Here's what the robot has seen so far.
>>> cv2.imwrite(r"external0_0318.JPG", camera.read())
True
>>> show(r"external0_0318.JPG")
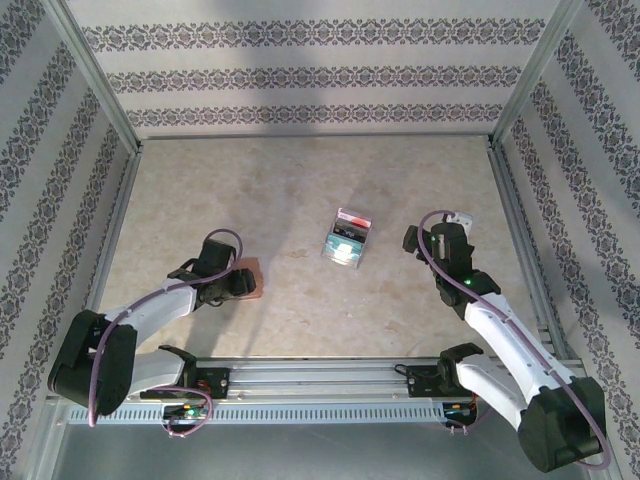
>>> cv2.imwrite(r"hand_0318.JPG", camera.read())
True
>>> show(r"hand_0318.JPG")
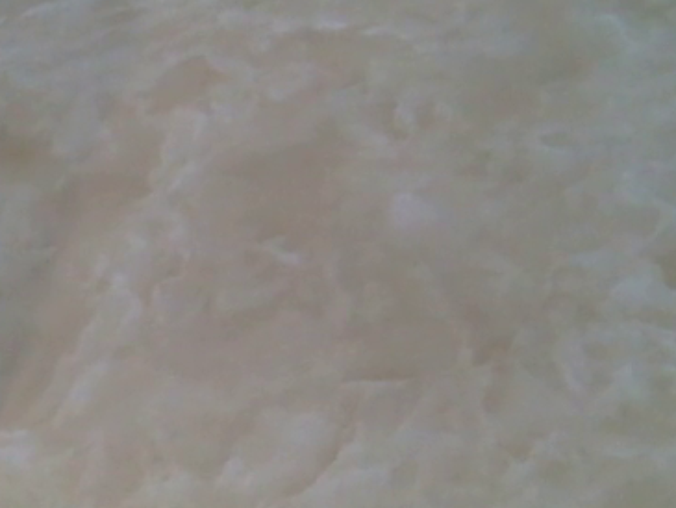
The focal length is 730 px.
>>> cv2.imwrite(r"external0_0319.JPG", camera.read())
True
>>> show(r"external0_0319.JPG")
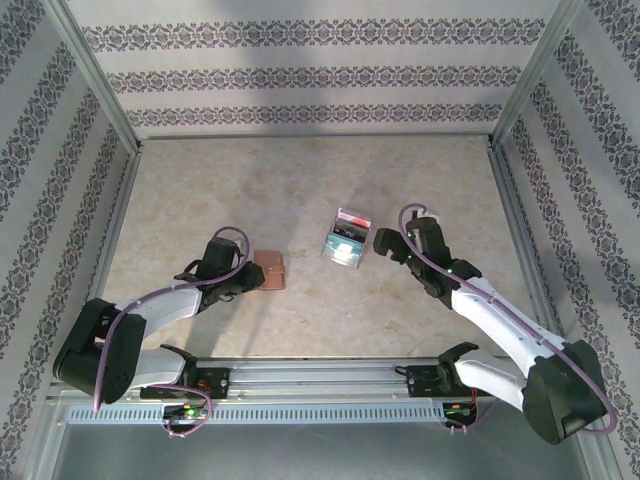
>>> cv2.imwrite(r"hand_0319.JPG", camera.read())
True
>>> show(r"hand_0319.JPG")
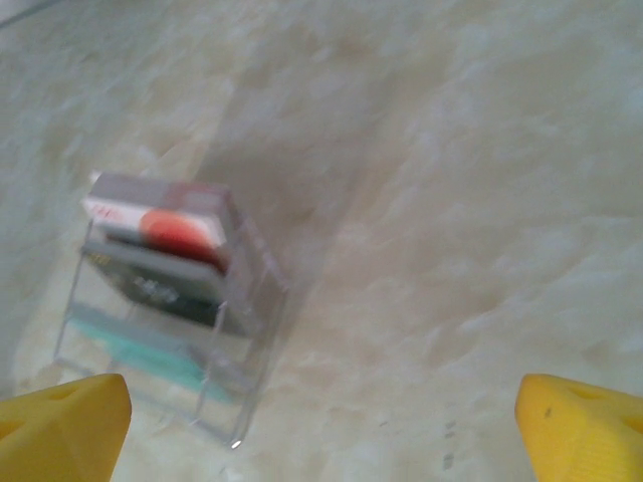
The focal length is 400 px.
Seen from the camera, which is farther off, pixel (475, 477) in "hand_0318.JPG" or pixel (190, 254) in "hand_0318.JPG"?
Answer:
pixel (190, 254) in "hand_0318.JPG"
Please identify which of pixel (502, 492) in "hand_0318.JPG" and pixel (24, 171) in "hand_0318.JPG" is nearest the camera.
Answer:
pixel (502, 492) in "hand_0318.JPG"
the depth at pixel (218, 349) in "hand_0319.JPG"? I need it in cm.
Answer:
23.5
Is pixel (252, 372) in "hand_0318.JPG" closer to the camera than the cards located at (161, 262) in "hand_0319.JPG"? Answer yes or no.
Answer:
no
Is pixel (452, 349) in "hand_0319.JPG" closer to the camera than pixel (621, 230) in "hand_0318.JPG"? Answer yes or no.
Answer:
yes
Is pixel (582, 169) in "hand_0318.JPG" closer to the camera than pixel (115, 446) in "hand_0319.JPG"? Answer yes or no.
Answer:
no
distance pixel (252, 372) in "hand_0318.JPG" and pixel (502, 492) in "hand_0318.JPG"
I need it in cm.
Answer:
9.0
